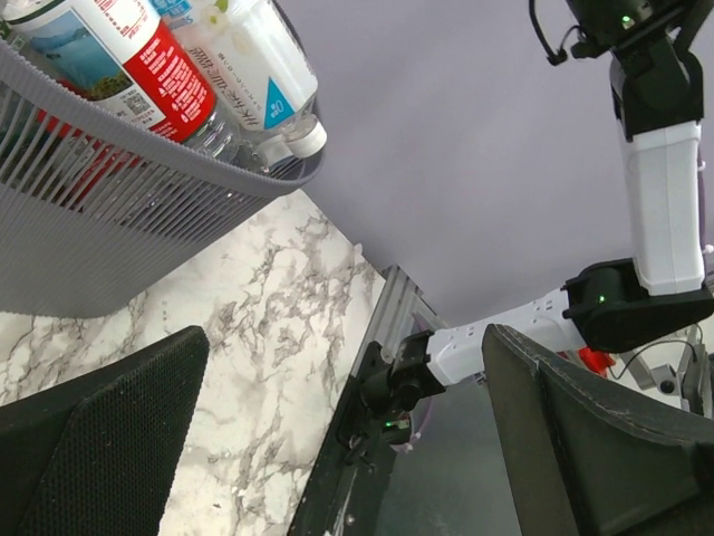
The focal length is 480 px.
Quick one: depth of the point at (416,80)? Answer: The z-distance from the camera to the point at (416,80) is 29.7 in.
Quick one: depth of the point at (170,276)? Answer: The z-distance from the camera to the point at (170,276) is 23.4 in.
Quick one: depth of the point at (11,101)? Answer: The z-distance from the camera to the point at (11,101) is 9.9 in.
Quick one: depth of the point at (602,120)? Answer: The z-distance from the camera to the point at (602,120) is 28.2 in.
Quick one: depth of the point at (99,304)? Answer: The z-distance from the camera to the point at (99,304) is 18.5 in.
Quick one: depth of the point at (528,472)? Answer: The z-distance from the camera to the point at (528,472) is 4.3 in.
